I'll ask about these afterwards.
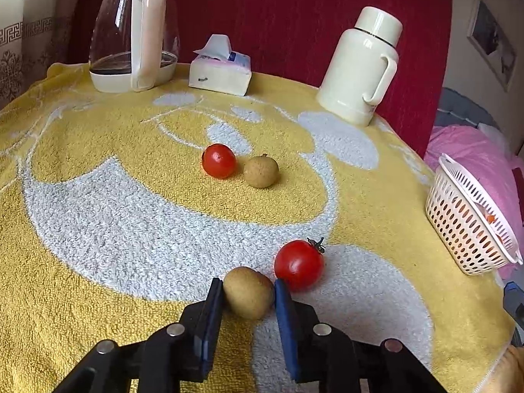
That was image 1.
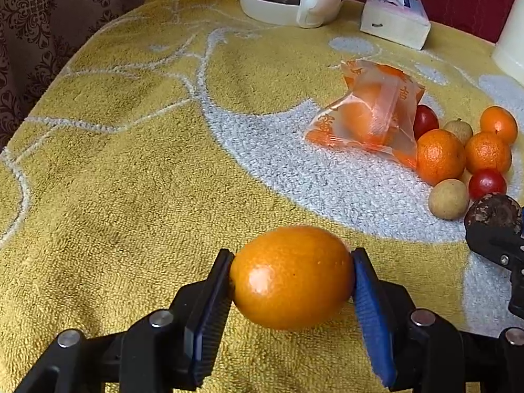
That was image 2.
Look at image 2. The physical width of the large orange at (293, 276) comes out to 0.040 metres.
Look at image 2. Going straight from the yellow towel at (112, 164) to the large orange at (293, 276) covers 0.149 metres.
